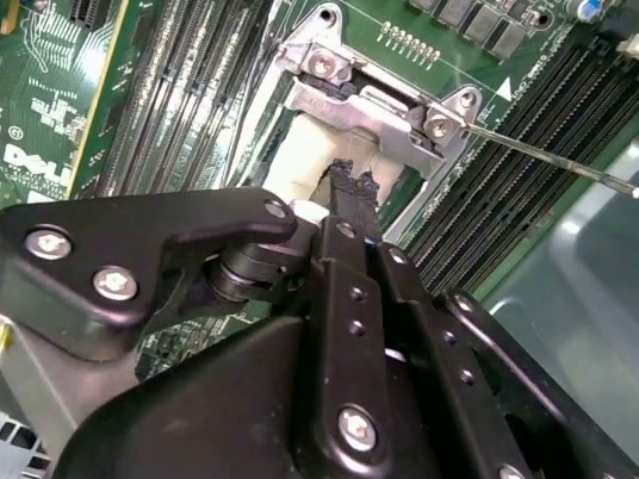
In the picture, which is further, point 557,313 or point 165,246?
point 557,313

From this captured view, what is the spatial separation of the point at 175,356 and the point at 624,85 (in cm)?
21.4

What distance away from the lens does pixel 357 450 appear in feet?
0.20

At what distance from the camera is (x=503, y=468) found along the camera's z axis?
6.8 cm

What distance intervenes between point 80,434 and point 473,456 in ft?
0.17

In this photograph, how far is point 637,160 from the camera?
175 millimetres

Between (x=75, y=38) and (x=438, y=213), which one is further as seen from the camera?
(x=438, y=213)

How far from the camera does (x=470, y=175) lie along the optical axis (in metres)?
0.18

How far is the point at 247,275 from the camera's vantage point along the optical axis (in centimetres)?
10.8

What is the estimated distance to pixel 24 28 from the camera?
14.9 cm

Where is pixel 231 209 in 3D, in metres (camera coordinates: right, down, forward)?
(-0.019, -0.007, 0.103)

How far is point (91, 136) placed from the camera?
0.459 ft

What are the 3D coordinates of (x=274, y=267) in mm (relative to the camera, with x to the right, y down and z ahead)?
(-10, 6, 110)

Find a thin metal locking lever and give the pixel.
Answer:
[546,157]

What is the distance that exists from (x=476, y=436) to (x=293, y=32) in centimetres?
12.9

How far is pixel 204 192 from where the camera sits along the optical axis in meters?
0.10

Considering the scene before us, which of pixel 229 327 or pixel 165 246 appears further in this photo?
pixel 229 327

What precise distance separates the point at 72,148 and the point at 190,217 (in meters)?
0.11
